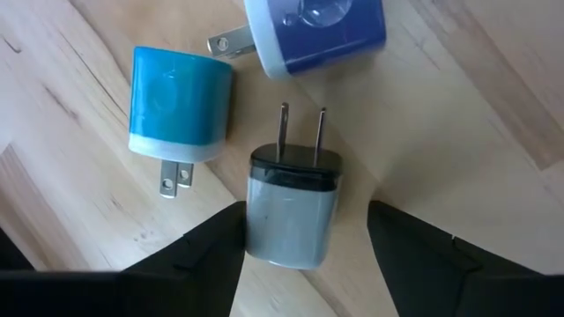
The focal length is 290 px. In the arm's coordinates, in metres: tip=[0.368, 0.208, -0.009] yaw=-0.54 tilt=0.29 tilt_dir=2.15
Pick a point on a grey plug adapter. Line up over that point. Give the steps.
Grey plug adapter: pixel (293, 205)
Where the gripper would land: (310, 210)
Gap right in the picture ≈ 0.000 m
Gap up in the picture ≈ 0.014 m
Picture right, in the arm's axes = (cos(yaw), sin(yaw)) = (cos(-0.54), sin(-0.54)) = (0.858, -0.514)
Picture up, in the arm's axes = (-sin(yaw), cos(yaw)) = (0.514, 0.858)
Move = gap right × picture right + gap up × picture up = 0.000 × (0.858, -0.514) + 0.014 × (0.514, 0.858) = (0.007, 0.012) m
Goal = tip + move = (0.368, 0.208) + (0.007, 0.012) = (0.375, 0.220) m
Length of the move = √(0.007² + 0.012²) = 0.014 m
Lined up before moving (within 0.02 m)? 0.014 < 0.02, so yes
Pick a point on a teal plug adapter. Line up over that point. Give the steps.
Teal plug adapter: pixel (181, 105)
Where the gripper would land: (310, 210)
Gap right in the picture ≈ -0.034 m
Gap up in the picture ≈ 0.040 m
Picture right, in the arm's axes = (cos(yaw), sin(yaw)) = (cos(-0.54), sin(-0.54)) = (0.858, -0.514)
Picture up, in the arm's axes = (-sin(yaw), cos(yaw)) = (0.514, 0.858)
Move = gap right × picture right + gap up × picture up = -0.034 × (0.858, -0.514) + 0.040 × (0.514, 0.858) = (-0.009, 0.052) m
Goal = tip + move = (0.368, 0.208) + (-0.009, 0.052) = (0.359, 0.260) m
Length of the move = √((-0.009)² + 0.052²) = 0.053 m
Lined up before moving (within 0.02 m)? 0.053 ≥ 0.02, so no
